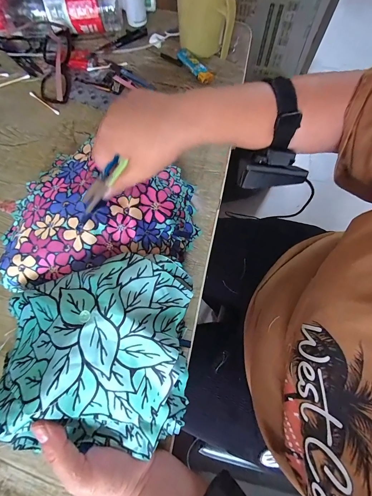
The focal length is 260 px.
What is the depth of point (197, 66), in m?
0.440
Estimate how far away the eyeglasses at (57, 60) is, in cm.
42.7
